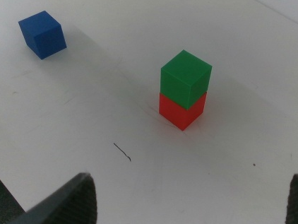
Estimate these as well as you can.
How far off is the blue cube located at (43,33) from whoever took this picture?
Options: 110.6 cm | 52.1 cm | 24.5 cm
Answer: 52.1 cm
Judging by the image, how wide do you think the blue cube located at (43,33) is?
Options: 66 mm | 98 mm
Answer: 66 mm
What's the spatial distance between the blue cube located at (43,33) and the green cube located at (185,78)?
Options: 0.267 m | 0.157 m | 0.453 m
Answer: 0.267 m
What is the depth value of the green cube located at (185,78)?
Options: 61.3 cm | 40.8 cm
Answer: 40.8 cm
